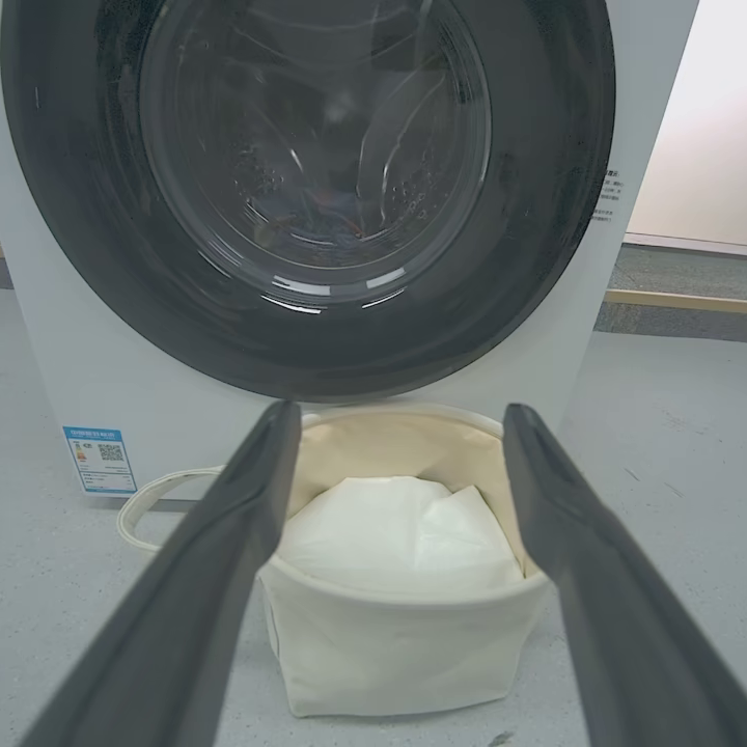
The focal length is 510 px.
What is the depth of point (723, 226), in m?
1.563
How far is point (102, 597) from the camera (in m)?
0.582
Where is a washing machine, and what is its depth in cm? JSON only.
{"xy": [311, 185], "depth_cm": 48.7}
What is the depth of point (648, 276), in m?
1.347
